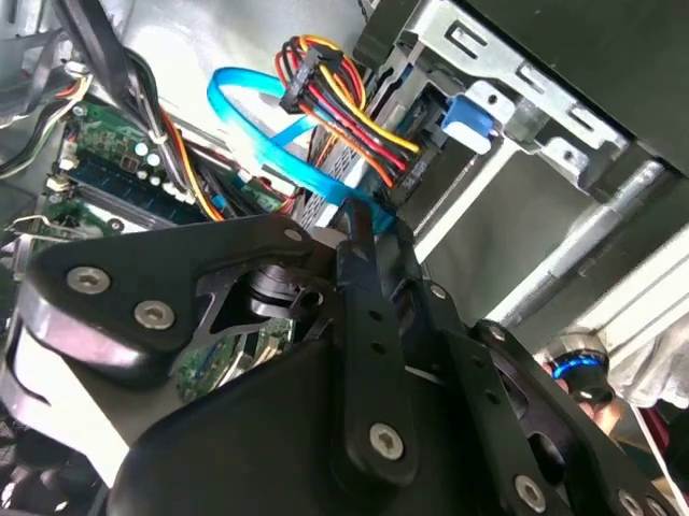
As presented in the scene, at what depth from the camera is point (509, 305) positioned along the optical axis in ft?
0.56

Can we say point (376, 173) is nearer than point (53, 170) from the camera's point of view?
Yes

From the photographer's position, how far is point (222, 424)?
62 mm

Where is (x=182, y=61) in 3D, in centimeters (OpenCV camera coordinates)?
(-10.3, -12.5, 27.3)

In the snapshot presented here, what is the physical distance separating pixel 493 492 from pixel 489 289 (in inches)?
6.63

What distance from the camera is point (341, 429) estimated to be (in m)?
0.06

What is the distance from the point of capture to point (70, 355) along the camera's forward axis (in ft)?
0.21

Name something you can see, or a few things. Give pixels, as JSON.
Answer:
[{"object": "blue wire", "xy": [282, 152]}]

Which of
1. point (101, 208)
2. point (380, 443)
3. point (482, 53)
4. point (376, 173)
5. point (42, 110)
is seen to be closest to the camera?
point (380, 443)

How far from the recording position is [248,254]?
0.09m

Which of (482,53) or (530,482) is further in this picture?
(482,53)

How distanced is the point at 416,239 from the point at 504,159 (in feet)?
0.14

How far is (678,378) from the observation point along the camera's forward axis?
0.69 meters

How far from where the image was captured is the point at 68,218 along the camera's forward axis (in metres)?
0.30

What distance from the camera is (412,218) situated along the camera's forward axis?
0.17 metres

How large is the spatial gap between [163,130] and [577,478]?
0.23 meters

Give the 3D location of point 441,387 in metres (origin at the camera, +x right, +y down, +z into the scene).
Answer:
(0.021, 0.028, 0.090)
